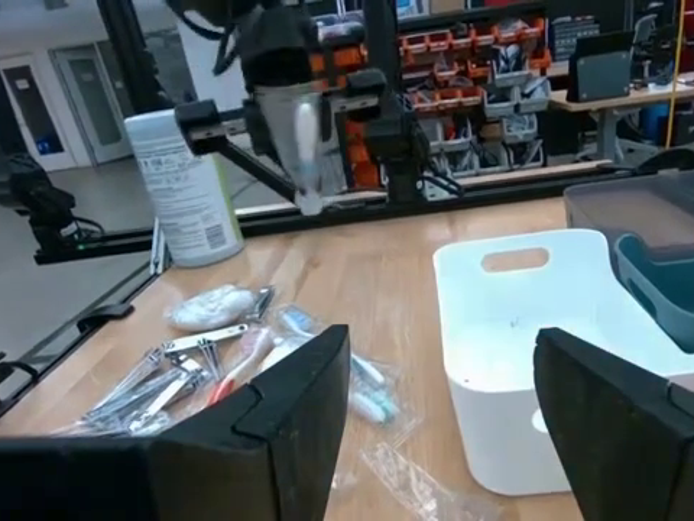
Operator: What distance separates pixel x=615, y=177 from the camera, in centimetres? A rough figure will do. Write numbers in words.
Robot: seventy centimetres
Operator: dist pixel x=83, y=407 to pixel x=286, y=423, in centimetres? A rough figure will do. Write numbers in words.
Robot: forty-four centimetres
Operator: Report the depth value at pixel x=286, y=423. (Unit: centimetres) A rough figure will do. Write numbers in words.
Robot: six centimetres
